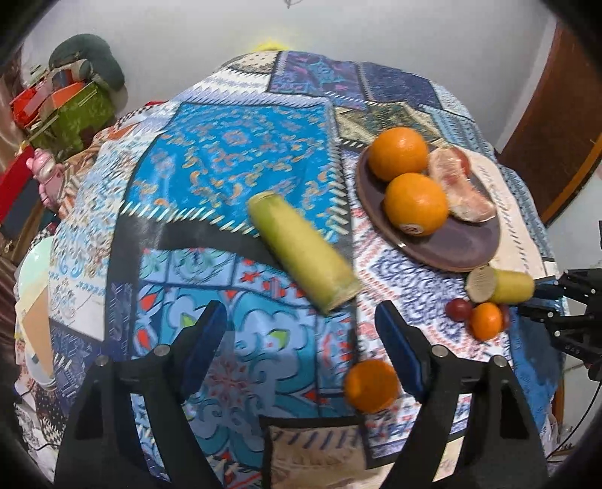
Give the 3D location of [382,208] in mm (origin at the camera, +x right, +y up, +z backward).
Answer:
(78, 32, -212)

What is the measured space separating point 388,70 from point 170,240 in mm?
639

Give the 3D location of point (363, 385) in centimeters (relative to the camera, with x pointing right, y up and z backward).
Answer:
(3.7, -8.6, -11.6)

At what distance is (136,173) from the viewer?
0.18m

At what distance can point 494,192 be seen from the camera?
26.9cm

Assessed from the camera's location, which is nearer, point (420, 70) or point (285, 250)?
point (285, 250)

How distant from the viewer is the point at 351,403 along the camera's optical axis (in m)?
0.12

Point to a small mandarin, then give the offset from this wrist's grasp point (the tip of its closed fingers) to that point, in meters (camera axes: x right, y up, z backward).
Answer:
[371, 384], offset (0.042, -0.050, 0.016)

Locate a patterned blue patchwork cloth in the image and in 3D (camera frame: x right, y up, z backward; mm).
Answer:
[233, 158], at (-72, 88, -225)

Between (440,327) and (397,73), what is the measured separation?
60.9cm

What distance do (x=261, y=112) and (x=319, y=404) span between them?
36.7 cm

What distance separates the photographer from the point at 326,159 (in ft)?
0.79

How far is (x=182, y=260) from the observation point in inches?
6.55

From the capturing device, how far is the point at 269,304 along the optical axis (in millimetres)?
155

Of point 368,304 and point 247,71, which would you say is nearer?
point 368,304

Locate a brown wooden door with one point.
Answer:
[557, 124]

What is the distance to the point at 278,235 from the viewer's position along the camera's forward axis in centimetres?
17.2

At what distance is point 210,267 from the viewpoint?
0.525 ft

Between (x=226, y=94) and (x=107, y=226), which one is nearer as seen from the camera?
(x=107, y=226)

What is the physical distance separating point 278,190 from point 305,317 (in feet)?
0.41
